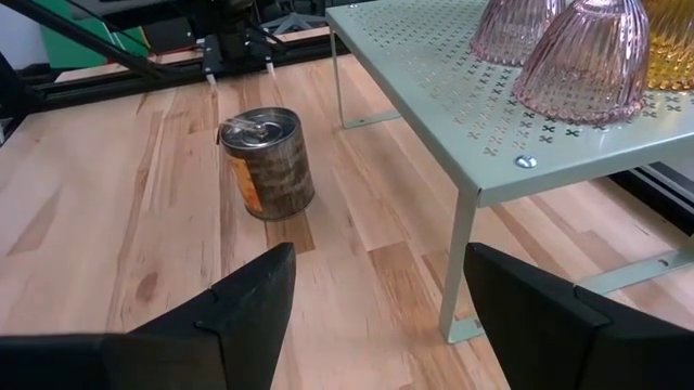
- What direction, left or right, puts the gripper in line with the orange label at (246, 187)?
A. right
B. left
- B
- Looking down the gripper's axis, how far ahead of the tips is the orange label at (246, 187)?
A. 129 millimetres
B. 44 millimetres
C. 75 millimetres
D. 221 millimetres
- D
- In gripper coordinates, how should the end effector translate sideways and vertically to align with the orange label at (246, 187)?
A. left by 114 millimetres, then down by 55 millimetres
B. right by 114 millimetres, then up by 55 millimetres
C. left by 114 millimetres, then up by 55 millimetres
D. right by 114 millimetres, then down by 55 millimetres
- A
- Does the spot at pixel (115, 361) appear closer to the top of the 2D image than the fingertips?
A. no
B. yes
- A
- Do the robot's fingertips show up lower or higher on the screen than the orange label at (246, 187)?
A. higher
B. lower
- B
